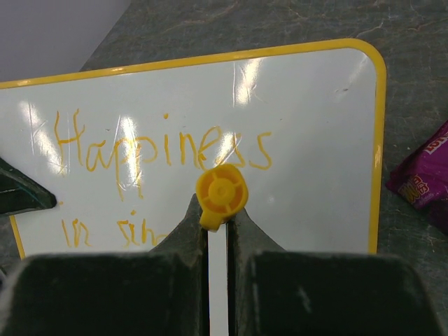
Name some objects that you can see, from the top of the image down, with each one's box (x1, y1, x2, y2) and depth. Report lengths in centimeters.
whiteboard with yellow frame: [0, 39, 386, 257]; 24.1 cm
purple snack bag: [386, 122, 448, 234]; 22.9 cm

